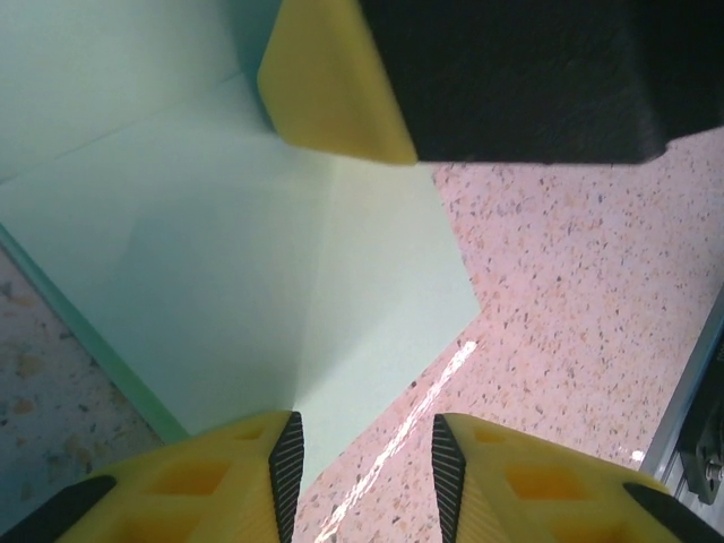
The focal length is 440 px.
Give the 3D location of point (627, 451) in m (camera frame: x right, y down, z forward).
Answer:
(0.141, 0.096, 0.231)

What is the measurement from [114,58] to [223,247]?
40mm

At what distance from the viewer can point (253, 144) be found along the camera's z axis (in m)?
0.096

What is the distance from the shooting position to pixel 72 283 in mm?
78

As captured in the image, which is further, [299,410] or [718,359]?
[718,359]

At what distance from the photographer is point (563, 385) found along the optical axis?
0.608 feet

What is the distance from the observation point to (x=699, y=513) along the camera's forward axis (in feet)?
1.033

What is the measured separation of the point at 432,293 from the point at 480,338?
29mm

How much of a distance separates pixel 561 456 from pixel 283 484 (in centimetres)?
4.6

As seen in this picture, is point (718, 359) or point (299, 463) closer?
point (299, 463)

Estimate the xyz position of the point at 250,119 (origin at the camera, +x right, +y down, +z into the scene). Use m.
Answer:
(-0.024, -0.033, 0.095)

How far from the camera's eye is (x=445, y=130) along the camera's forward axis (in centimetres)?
6.6

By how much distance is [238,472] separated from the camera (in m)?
0.065

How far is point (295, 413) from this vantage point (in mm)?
88

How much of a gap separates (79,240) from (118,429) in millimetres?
36

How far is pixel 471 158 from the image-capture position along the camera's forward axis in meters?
0.067

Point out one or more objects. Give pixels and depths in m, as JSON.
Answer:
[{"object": "paper", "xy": [249, 272], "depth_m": 0.097}]

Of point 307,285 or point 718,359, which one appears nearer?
point 307,285
